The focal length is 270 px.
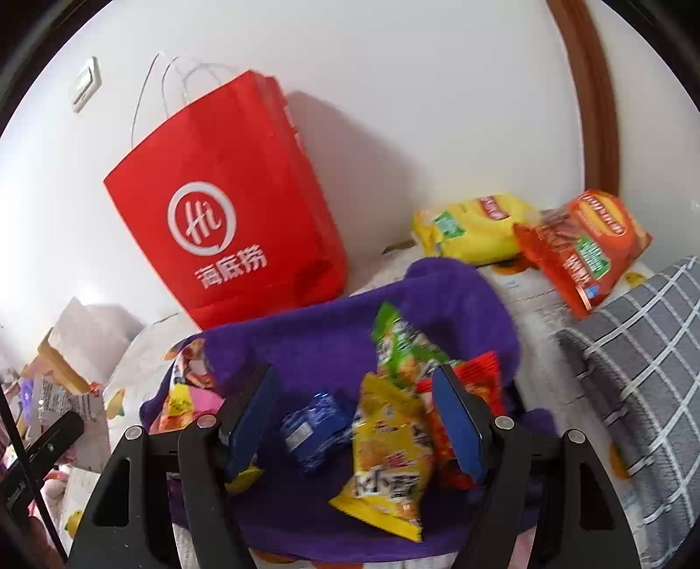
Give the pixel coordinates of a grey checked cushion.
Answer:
[643,367]

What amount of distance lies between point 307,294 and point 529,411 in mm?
252

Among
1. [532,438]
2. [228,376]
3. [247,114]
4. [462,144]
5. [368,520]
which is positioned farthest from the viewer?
[462,144]

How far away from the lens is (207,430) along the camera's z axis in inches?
2.61

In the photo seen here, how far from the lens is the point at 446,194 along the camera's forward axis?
14.01 inches

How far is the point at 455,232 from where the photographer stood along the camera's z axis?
0.271 meters

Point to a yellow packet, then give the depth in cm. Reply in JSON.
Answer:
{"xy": [389, 458], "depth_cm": 11.3}

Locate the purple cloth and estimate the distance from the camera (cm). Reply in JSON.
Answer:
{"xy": [332, 333], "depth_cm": 25.7}

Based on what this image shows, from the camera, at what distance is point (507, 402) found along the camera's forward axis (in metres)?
0.127

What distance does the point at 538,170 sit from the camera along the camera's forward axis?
1.070 feet

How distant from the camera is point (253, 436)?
8.0cm

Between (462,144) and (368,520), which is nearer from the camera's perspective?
(368,520)

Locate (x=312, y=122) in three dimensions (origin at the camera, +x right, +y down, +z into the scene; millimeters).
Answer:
(-56, -224, 290)

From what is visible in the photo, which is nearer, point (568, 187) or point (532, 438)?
point (532, 438)

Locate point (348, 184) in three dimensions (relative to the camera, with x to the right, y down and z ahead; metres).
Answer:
(-0.011, -0.153, 0.345)

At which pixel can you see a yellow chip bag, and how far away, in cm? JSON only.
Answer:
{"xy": [473, 231], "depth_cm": 27.0}

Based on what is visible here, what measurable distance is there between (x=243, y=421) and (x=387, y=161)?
1.130ft

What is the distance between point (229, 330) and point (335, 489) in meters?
0.207

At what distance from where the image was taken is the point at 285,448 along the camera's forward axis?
177mm

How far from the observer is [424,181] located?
346 mm

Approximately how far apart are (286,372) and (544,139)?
48.5 centimetres

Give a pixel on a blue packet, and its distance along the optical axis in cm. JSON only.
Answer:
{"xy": [317, 430], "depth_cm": 16.8}

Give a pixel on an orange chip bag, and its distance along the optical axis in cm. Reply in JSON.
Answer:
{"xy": [582, 249], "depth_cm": 18.3}
